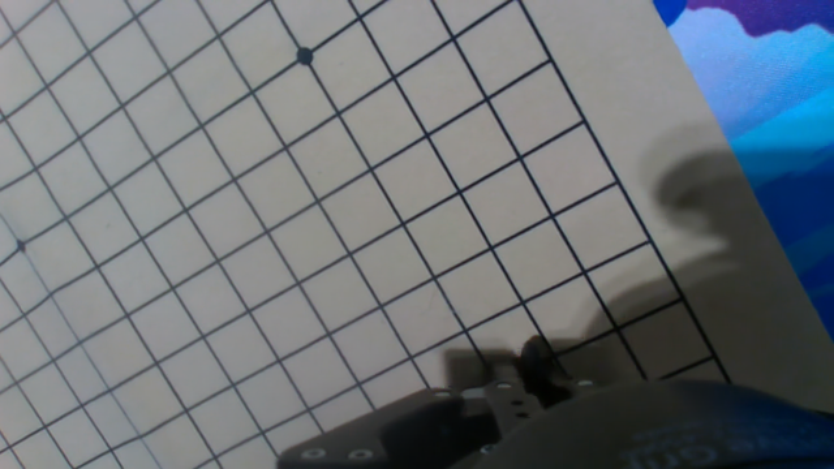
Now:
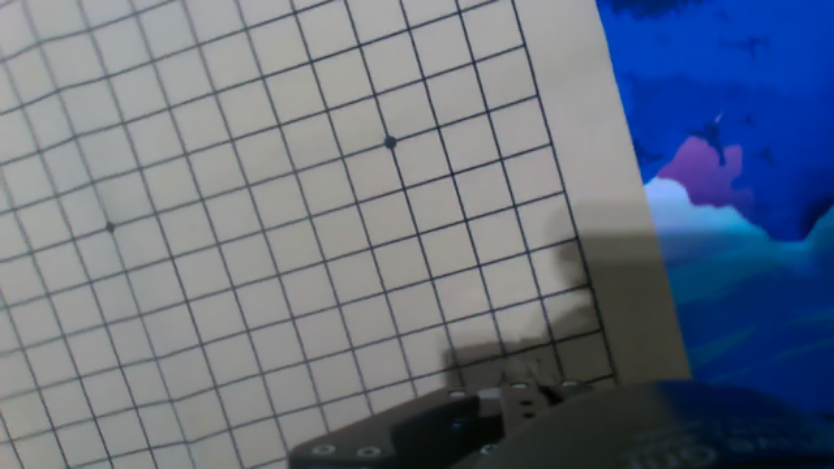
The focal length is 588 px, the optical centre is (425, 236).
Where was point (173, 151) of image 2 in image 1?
[66, 139]
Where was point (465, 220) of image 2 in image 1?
[428, 136]
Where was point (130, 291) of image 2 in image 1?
[61, 314]
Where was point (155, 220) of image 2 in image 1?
[67, 225]
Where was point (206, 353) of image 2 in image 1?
[164, 372]
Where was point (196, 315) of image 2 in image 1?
[139, 329]
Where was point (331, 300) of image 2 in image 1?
[288, 279]
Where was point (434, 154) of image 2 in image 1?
[365, 57]
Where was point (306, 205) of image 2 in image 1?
[228, 165]
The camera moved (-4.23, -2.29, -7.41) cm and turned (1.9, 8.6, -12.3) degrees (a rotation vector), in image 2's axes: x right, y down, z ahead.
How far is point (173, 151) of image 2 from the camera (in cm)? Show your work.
Match in image 1: (66, 139)
Lens distortion: small
Without the rotation = (66, 139) rotated by (-1.9, -8.6, 12.3) degrees = (-33, 58)
Parallax in x = -33 − 173 = -206 px
Pixels from centre = -33 − 425 = -458 px
Depth = (focal length × move right − pixels from centre × move ahead) ÷ parallax = (588 × (-4.23) − (-458) × (-7.41)) ÷ (-206) = (-2487.24 − 3393.78) ÷ (-206) = -5881.02 ÷ (-206) = 28.5 cm
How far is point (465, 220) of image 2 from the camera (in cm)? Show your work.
Match in image 1: (428, 136)
Lens distortion: small
Without the rotation = (428, 136) rotated by (-1.9, -8.6, 12.3) degrees = (359, 149)
Parallax in x = 359 − 465 = -106 px
Pixels from centre = 359 − 425 = -66 px
Depth = (focal length × move right − pixels from centre × move ahead) ÷ parallax = (588 × (-4.23) − (-66) × (-7.41)) ÷ (-106) = (-2487.24 − 489.06) ÷ (-106) = -2976.3 ÷ (-106) = 28.1 cm
